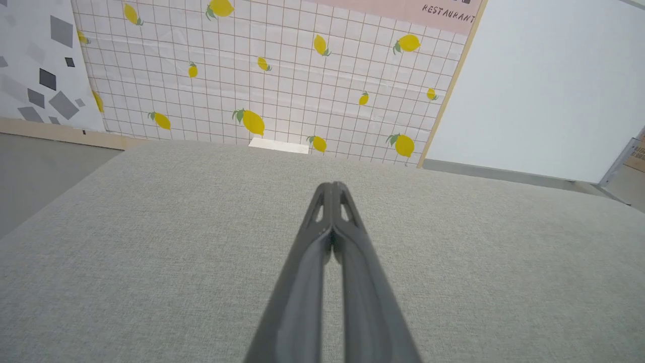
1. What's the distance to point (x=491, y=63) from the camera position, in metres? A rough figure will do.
Looks like 0.97 m.
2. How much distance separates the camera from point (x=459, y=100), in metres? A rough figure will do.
Point (x=459, y=100) sits about 1.04 m away.
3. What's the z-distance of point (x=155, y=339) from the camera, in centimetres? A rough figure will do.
Close to 17 cm.
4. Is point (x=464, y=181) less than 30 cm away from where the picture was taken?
nope
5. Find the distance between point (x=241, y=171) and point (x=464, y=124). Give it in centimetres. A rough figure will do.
They're about 108 cm apart.
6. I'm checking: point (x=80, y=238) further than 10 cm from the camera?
yep
